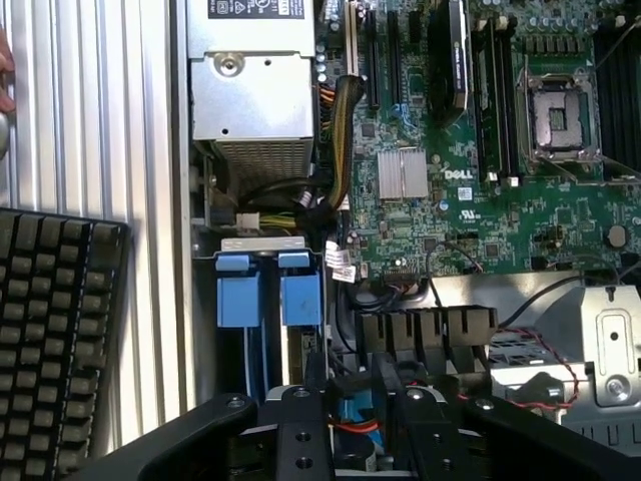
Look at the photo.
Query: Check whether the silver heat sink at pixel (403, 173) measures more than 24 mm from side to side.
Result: yes
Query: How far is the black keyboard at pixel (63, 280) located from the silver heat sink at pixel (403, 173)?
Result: 303 mm
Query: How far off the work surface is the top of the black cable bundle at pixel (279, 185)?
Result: 100 mm
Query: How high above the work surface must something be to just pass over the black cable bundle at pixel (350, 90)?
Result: 96 mm
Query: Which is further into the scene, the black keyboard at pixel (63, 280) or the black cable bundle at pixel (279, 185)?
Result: the black keyboard
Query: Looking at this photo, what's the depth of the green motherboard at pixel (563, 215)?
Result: 371 mm
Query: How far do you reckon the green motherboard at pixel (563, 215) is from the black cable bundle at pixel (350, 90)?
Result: 244 mm
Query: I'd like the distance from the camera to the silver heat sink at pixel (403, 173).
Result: 353 mm
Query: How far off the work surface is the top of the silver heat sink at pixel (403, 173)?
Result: 21 mm
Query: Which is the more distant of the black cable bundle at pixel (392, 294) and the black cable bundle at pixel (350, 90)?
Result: the black cable bundle at pixel (392, 294)
